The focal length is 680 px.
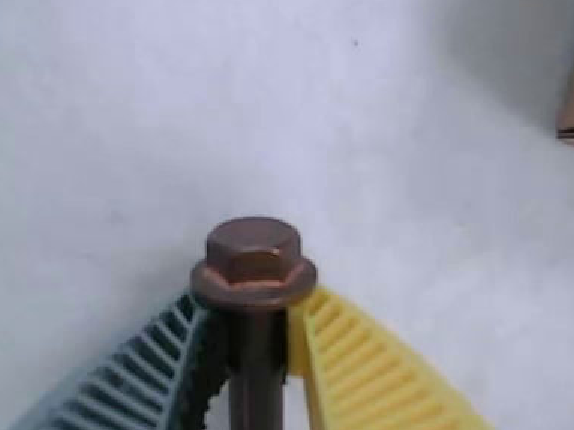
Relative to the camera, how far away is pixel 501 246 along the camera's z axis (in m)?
0.16

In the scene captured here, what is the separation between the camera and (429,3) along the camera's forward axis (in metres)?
0.16

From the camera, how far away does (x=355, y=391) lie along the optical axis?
0.321 ft

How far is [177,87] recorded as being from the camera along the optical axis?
16.0 centimetres

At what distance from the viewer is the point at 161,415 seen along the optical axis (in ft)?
0.31

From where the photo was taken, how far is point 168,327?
0.12 m

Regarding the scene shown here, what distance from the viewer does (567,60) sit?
16.4cm

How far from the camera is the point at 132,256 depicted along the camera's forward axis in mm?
158

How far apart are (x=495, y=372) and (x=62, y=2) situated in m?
0.13

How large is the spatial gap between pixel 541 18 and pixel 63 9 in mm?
116

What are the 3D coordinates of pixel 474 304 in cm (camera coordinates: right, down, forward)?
(4.4, 2.1, 16.0)

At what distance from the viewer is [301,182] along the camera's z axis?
6.30 inches

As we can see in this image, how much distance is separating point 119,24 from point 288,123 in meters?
0.05

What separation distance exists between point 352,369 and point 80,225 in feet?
0.27

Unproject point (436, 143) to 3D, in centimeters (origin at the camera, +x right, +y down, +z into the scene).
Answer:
(3.6, -1.7, 16.1)

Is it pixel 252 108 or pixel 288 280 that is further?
pixel 252 108

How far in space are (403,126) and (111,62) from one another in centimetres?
7.2

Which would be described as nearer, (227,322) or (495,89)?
(227,322)

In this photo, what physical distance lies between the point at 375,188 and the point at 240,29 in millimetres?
50

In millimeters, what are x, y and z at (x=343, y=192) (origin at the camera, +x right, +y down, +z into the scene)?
(13, -5, 160)
